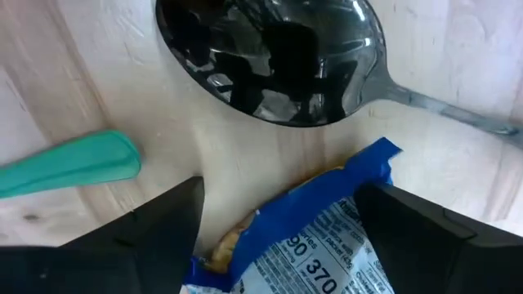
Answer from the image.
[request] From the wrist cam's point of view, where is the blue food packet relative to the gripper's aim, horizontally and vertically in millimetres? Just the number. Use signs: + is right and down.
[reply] (6, 18)
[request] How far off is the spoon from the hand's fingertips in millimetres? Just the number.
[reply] 55
